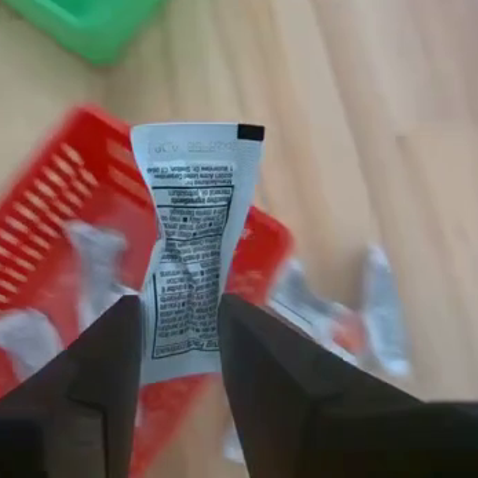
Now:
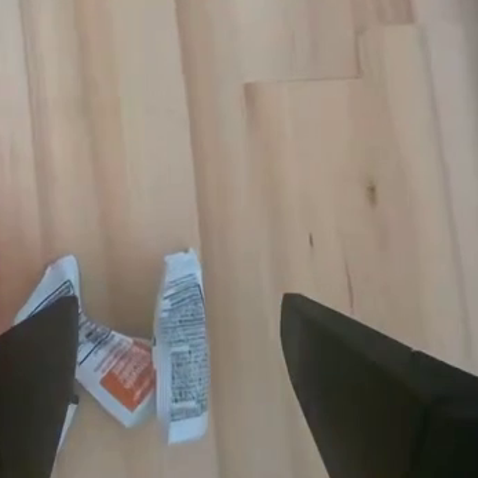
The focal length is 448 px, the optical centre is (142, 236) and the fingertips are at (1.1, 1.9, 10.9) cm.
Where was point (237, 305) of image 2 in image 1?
[416, 283]
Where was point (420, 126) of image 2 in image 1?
out of view
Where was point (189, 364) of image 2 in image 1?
[390, 323]
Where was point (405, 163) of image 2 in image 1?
out of view
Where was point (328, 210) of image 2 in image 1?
[471, 214]
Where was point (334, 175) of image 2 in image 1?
[471, 190]
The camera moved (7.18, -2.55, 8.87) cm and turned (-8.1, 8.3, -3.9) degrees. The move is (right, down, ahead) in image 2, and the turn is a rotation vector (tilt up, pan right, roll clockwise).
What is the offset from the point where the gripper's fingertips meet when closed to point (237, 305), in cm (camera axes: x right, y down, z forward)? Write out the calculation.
Same point in image 1: (416, 283)
Lens distortion: small
With the camera's turn undone = (416, 283) rotated by (8.1, -8.3, 3.9) degrees = (331, 233)
Disparity in x = 331 - 237 = 94 px
Pixels from centre = 331 - 142 = 189 px
Depth = (focal length · move right - pixels from centre · move ahead) / disparity = (448 · 7.18 - 189 · 8.87) / 94 = (3216.64 - 1676.43) / 94 = 1540.21 / 94 = 16.4 cm
Right of the camera = (x - centre x) · depth / focal length = (237 - 142) · 16.4 / 448 = 3.5 cm
Down from the camera = (y - centre y) · depth / focal length = (305 - 236) · 16.4 / 448 = 2.5 cm
Offset = (right, down, depth) - fingertips = (3.5, 2.5, 16.4) - (1.1, 1.9, 10.9) = (2.4, 0.6, 5.5) cm
Between the fingers? no
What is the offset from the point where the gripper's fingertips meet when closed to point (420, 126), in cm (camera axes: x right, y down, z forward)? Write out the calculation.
Same point in image 1: out of view, so can't triangulate
Depth ≈ 16.9 cm
Right of the camera = (x - centre x) · depth / focal length = (420 - 142) · 16.9 / 448 = 10.5 cm
Down from the camera = (y - centre y) · depth / focal length = (126 - 236) · 16.9 / 448 = -4.1 cm
Offset = (right, down, depth) - fingertips = (10.5, -4.1, 16.9) - (1.1, 1.9, 10.9) = (9.4, -6.0, 6.0) cm
Between the fingers? no
